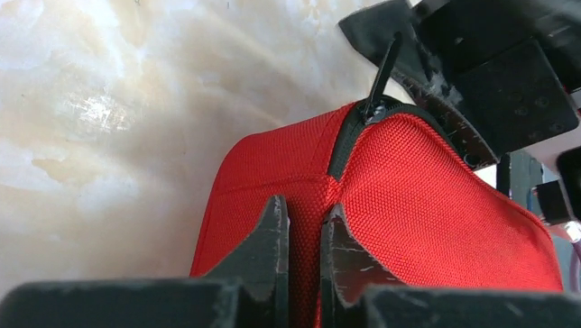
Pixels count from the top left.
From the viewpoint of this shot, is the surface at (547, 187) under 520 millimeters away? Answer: yep
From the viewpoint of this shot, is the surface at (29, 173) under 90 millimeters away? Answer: nope
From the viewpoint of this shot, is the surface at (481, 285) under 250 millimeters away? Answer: yep
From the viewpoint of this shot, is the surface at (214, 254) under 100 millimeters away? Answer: nope
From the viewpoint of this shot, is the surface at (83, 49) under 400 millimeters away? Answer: yep
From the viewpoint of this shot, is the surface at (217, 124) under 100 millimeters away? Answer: nope
